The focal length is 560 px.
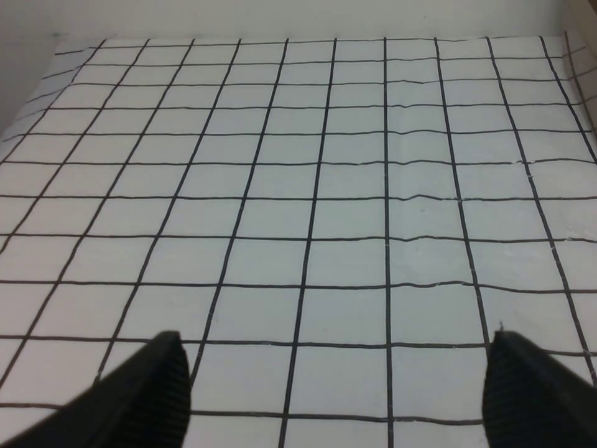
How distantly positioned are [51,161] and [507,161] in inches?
12.98

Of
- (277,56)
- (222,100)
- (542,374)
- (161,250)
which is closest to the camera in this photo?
(542,374)

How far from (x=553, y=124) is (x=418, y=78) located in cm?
12.2

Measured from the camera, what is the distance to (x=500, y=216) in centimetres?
34.3

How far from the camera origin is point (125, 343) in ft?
0.962

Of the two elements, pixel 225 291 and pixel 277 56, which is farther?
pixel 277 56

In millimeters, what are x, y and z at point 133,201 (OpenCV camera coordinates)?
(-111, -15, 384)

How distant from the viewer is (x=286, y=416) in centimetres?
25.4

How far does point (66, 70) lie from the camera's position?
0.546 meters

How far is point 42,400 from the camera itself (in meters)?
0.272

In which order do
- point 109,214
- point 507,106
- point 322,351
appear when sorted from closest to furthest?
point 322,351 < point 109,214 < point 507,106

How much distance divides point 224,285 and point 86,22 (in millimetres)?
396

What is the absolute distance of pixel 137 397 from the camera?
0.091 metres

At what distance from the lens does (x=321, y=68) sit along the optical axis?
510 millimetres

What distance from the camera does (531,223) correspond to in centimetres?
33.5

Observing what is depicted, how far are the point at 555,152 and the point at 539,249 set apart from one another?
10.3 centimetres

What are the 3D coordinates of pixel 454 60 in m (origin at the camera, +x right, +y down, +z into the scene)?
(0.141, -0.147, 0.502)

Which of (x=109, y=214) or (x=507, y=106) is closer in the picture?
(x=109, y=214)

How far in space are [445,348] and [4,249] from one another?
270mm

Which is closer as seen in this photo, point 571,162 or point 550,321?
point 550,321

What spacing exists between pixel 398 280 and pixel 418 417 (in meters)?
0.083

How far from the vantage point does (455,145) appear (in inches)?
15.91

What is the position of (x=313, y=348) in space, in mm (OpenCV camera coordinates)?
(7, 63, 280)
